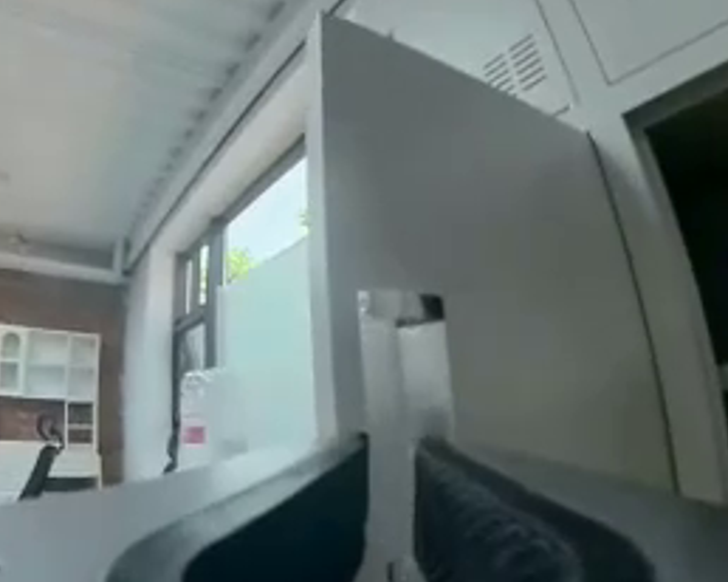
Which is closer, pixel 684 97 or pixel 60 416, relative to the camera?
pixel 684 97

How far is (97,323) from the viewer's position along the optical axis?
13.267 ft

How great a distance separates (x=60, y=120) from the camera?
2266 millimetres

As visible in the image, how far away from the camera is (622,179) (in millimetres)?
292

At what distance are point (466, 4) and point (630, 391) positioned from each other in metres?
0.45

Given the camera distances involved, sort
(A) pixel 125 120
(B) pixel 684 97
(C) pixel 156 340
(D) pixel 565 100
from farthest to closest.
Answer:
(C) pixel 156 340 → (A) pixel 125 120 → (D) pixel 565 100 → (B) pixel 684 97

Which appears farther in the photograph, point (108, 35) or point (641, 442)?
point (108, 35)

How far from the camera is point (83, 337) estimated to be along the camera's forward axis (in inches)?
155.43

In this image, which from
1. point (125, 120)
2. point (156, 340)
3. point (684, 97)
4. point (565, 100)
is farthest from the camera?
point (156, 340)

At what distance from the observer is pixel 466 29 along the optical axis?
16.82 inches

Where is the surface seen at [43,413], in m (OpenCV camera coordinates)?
(-3.079, 1.266, 3.617)

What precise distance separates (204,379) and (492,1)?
4.704ft

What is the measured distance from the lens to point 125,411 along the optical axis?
13.128ft

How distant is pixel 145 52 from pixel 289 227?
1236 mm

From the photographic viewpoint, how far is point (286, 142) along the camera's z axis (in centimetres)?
232.4

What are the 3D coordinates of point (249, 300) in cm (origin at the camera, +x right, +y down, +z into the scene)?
(-72.0, 7.0, 266.2)

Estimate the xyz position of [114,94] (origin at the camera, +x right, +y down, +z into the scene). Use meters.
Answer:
(-1.483, -1.098, 2.132)

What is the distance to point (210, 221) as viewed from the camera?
10.738 ft

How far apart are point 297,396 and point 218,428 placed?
74.4 centimetres

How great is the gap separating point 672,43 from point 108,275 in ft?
15.70

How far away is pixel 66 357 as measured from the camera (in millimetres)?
3827

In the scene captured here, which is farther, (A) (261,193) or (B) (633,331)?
(A) (261,193)

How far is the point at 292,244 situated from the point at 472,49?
1.95 m
